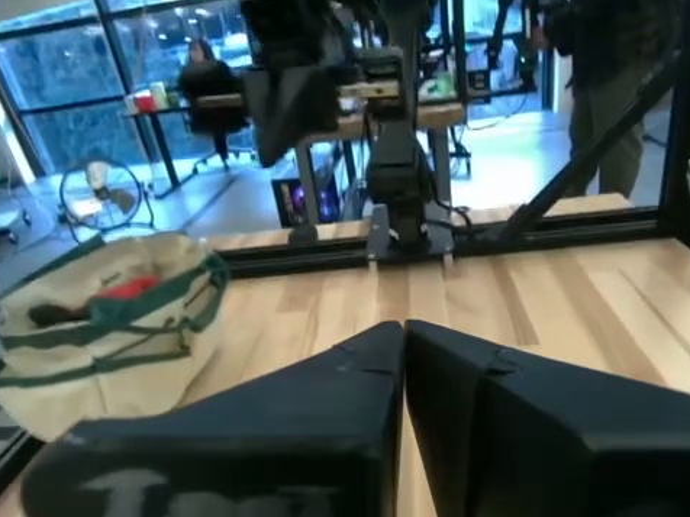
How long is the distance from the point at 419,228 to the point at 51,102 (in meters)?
5.109

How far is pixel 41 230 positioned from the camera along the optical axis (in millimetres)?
3803

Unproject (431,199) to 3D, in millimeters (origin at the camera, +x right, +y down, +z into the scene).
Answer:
(122, -84, 662)

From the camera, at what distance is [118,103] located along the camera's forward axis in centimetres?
454.9

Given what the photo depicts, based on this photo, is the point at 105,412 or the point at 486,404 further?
the point at 105,412

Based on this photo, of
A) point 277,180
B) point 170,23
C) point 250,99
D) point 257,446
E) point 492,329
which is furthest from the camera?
point 170,23

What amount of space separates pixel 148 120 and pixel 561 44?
367.7 cm

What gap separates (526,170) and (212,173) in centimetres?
287.0

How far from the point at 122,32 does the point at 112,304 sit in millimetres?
4848

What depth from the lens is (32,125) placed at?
15.310 ft

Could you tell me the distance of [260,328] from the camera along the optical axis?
0.587 meters

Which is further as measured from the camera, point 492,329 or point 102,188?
point 102,188

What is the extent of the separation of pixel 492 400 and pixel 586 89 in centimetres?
205.0

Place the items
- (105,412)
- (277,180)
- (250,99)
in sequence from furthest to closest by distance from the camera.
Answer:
(277,180)
(105,412)
(250,99)

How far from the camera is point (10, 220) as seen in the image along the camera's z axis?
3.728 m

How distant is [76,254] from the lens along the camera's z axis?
49.7cm

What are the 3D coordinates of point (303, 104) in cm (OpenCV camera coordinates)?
(-2.9, -10.9, 33.4)

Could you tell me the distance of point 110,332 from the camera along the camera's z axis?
1.262 feet

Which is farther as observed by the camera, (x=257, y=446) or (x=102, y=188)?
(x=102, y=188)

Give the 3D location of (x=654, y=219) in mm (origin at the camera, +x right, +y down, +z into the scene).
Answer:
(429, -54, 634)

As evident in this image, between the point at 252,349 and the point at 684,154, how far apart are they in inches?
22.90

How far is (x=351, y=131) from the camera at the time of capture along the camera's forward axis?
5.869 ft

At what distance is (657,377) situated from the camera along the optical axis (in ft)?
1.318
